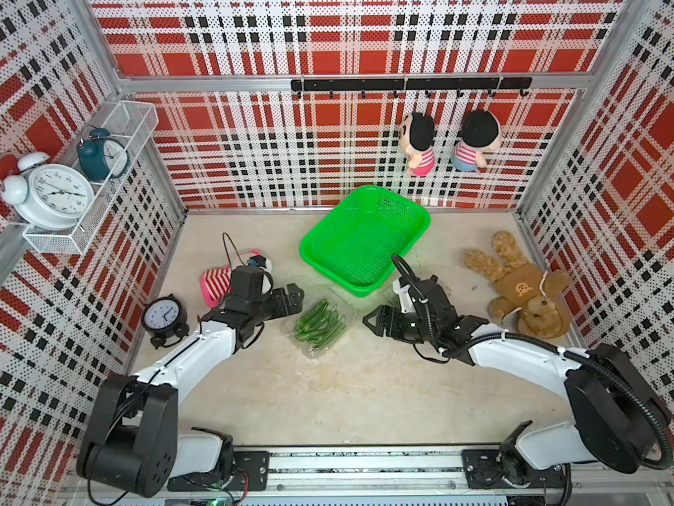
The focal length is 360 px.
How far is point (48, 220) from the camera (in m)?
0.618
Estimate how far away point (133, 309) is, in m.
0.997
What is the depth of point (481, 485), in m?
0.724
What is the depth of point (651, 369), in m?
0.781
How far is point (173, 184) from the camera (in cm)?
118.8
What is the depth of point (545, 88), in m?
0.953
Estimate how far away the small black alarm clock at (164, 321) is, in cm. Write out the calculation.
Endpoints: (143, 328), (186, 314)
Actual size ≈ 11.3 cm
Size in the image = √((186 − 143)² + (328 − 314)²) = 45 px
Distance = focal length × actual size / size in the image = 360 × 11.3 / 45 = 90.4 cm
